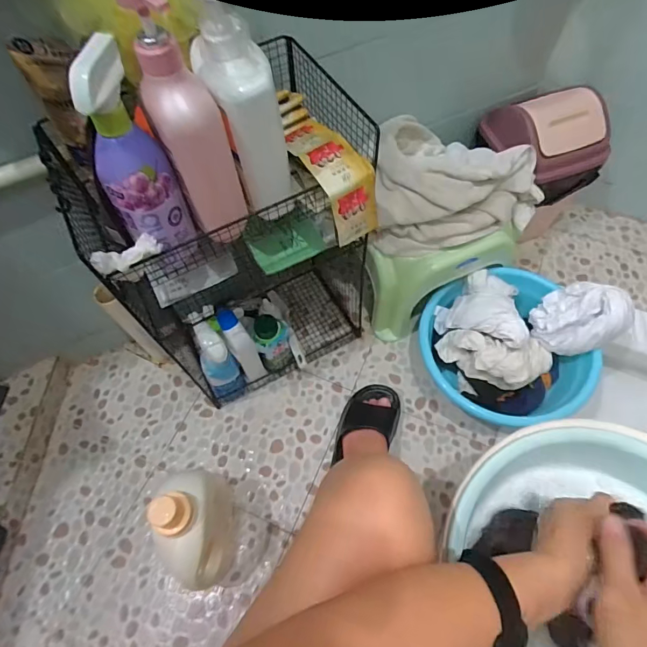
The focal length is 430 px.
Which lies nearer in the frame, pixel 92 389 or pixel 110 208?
pixel 110 208

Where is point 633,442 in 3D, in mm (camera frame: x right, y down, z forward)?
(369, 142, 508)

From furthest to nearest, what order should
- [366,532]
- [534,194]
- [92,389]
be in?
[92,389] > [534,194] > [366,532]

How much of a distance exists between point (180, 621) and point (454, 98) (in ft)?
3.561

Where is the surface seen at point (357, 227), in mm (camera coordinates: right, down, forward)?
(44, -126, 559)

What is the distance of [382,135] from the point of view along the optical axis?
0.753 metres

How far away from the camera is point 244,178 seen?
49.4cm

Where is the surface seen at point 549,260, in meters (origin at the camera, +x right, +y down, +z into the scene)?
(0.545, -0.151, 1.029)

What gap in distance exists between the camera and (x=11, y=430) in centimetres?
83.5

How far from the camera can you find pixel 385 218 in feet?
2.470

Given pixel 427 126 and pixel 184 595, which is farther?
pixel 427 126

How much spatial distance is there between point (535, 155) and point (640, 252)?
459 mm

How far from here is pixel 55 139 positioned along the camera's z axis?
0.533 metres

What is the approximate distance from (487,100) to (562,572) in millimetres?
856

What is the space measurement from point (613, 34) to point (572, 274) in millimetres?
476

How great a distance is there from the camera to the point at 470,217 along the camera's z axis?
77.5 cm

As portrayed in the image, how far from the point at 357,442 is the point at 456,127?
0.668 m

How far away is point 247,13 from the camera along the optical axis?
0.578 meters

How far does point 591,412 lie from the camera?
1.037 meters

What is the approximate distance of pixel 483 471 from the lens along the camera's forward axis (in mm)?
496

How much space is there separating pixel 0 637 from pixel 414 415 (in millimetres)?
828

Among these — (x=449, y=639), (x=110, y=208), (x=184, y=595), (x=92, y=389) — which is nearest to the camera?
(x=449, y=639)
